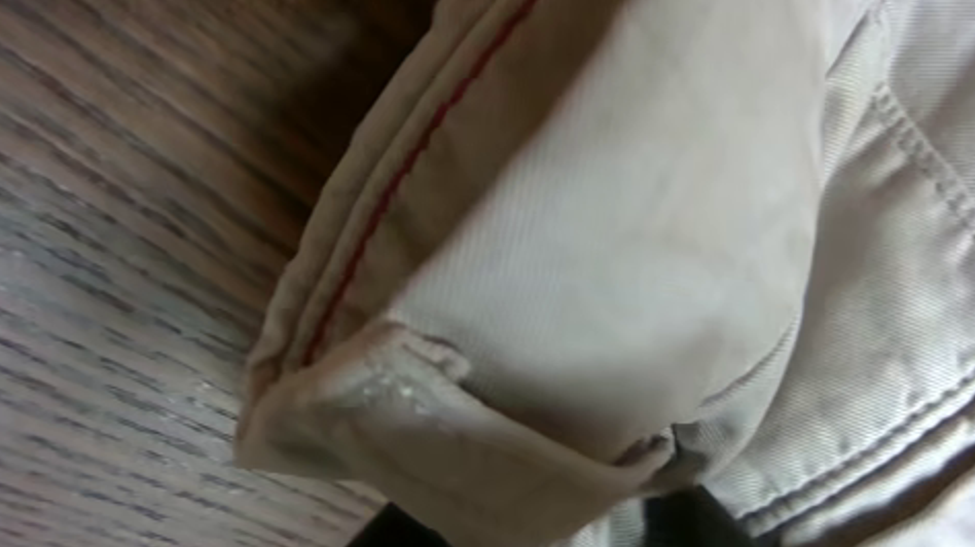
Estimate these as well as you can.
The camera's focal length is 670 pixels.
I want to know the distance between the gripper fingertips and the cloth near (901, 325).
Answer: 2.6 in
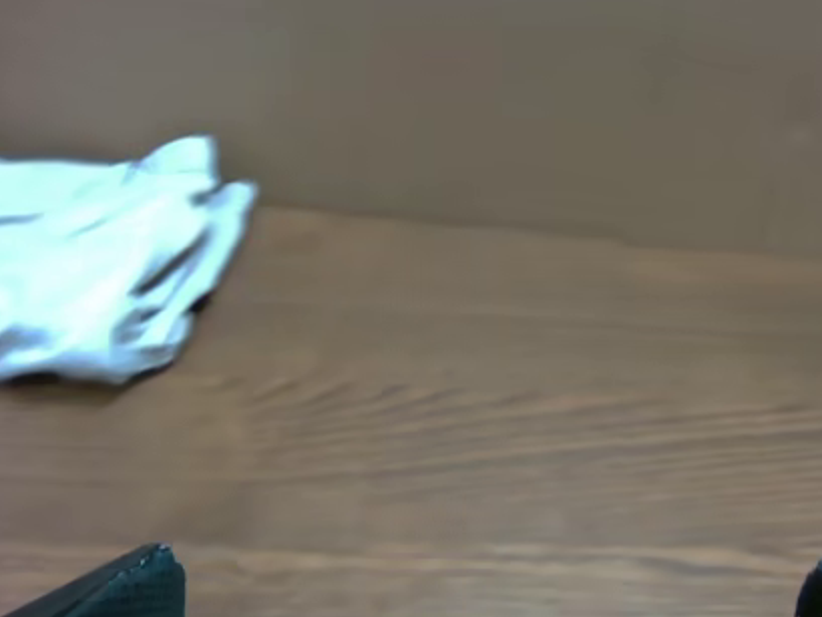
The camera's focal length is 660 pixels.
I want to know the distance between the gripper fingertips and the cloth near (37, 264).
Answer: 14.5 in
